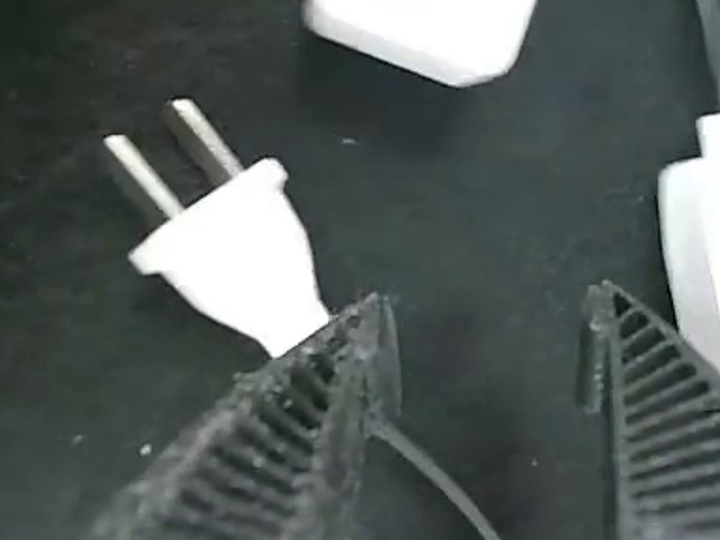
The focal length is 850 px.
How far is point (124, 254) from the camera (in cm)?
13.3
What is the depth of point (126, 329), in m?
0.135
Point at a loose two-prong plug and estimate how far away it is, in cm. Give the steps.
Location: (233, 255)
Edge pixels: (131, 259), (291, 206)
Size in pixels = √((291 − 131)² + (259 − 206)²) = 169 px
Physical size ≈ 2.6 cm
Depth = focal length × physical size / size in pixels = 850 × 2.6 / 169 = 13.1 cm
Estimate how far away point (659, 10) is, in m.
0.151
